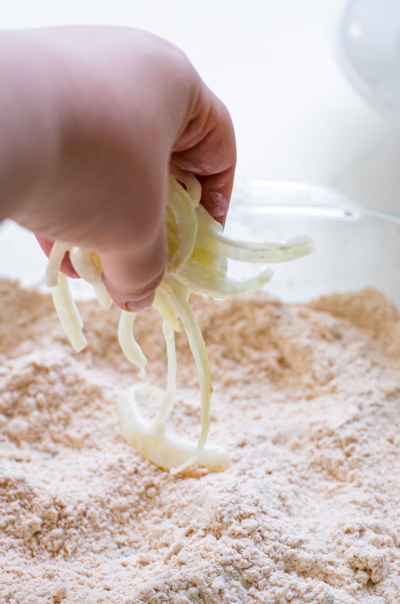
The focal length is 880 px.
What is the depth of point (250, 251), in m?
0.392
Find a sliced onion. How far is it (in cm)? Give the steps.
Location: (199, 361)
Edges: (175, 279), (197, 461)
Size in pixels = √((197 - 175)² + (461 - 279)²) = 183 px
Physical size ≈ 8.5 cm
Distance = focal length × physical size / size in pixels = 880 × 8.5 / 183 = 40.9 cm
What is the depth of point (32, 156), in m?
0.274
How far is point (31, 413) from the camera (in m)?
0.494
